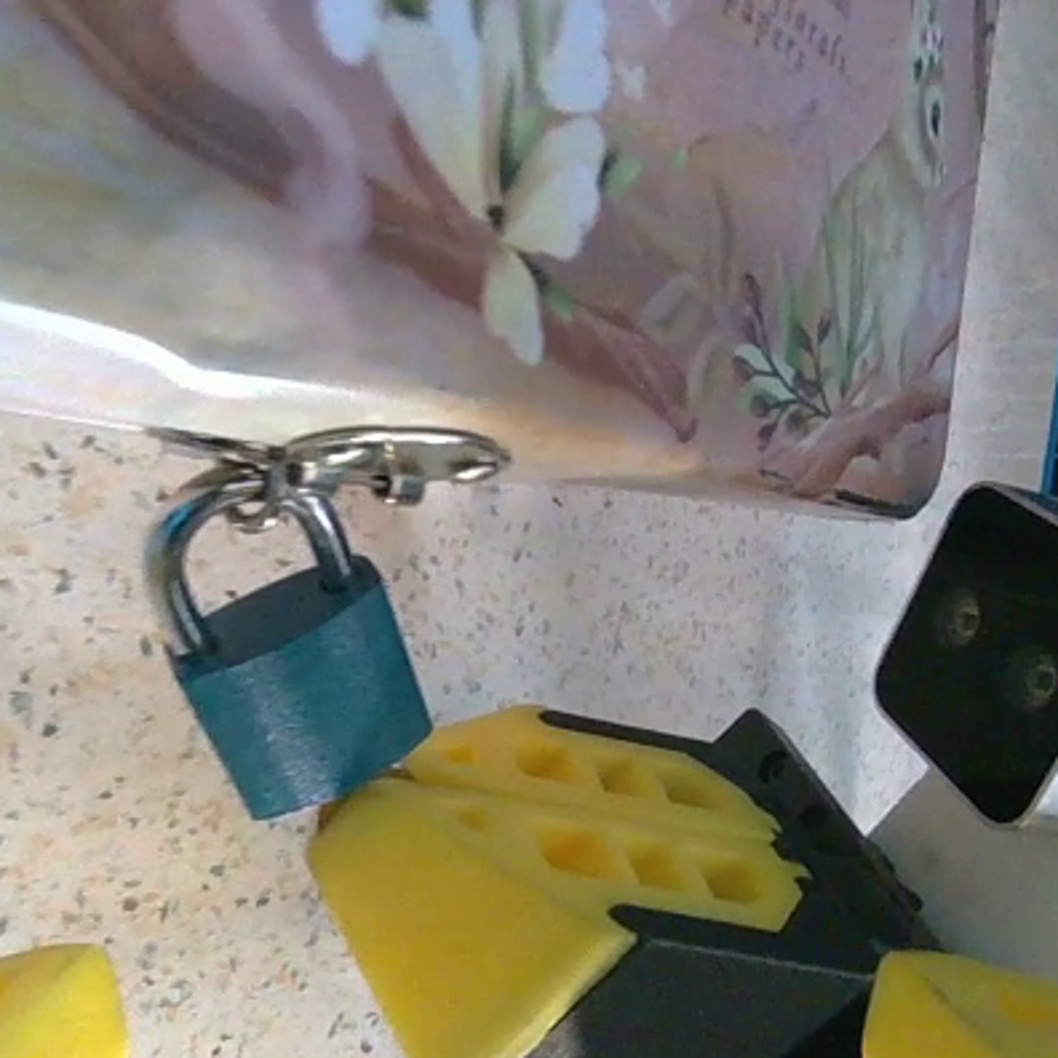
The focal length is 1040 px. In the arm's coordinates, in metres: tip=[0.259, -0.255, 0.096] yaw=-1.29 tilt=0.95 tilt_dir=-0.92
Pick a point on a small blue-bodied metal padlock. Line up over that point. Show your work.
Small blue-bodied metal padlock: pixel (297, 690)
Where the gripper would land: (11, 802)
Offset right in the picture ≈ 0.005 m
Offset up in the picture ≈ 0.024 m
Picture right, in the arm's axes = (cos(yaw), sin(yaw)) = (cos(-1.29), sin(-1.29)) = (0.277, -0.961)
Picture up, in the arm's axes = (-sin(yaw), cos(yaw)) = (0.961, 0.277)
Move = offset right × picture right + offset up × picture up = 0.005 × (0.277, -0.961) + 0.024 × (0.961, 0.277) = (0.024, 0.002) m
Target = tip + move = (0.259, -0.255) + (0.024, 0.002) = (0.283, -0.253) m
Distance to move = √(0.024² + 0.002²) = 0.024 m
Already lined up (within 0.02 m)? 0.024 ≥ 0.02, so no
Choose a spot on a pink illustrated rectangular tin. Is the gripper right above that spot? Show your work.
Pink illustrated rectangular tin: pixel (559, 223)
Where the gripper would land: (11, 802)
Offset right in the picture ≈ 0.008 m
Offset up in the picture ≈ 0.067 m
Picture right, in the arm's axes = (cos(yaw), sin(yaw)) = (cos(-1.29), sin(-1.29)) = (0.277, -0.961)
Picture up, in the arm's axes = (-sin(yaw), cos(yaw)) = (0.961, 0.277)
Move = offset right × picture right + offset up × picture up = 0.008 × (0.277, -0.961) + 0.067 × (0.961, 0.277) = (0.067, 0.011) m
Target = tip + move = (0.259, -0.255) + (0.067, 0.011) = (0.326, -0.244) m
Distance to move = √(0.067² + 0.011²) = 0.068 m
Lined up (within 0.02 m)? 0.068 ≥ 0.02, so no
